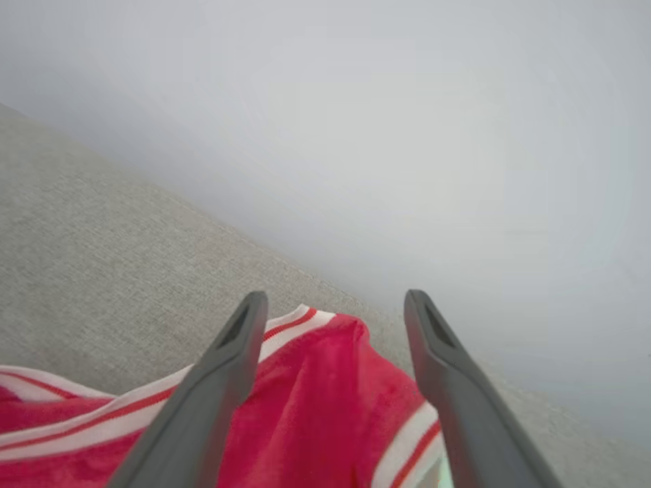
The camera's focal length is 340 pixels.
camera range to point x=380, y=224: 14 inches.
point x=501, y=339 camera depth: 14 inches.
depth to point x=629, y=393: 13 inches.
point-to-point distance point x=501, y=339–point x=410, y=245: 5 inches.
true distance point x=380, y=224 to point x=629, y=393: 12 inches.
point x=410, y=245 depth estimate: 13 inches.
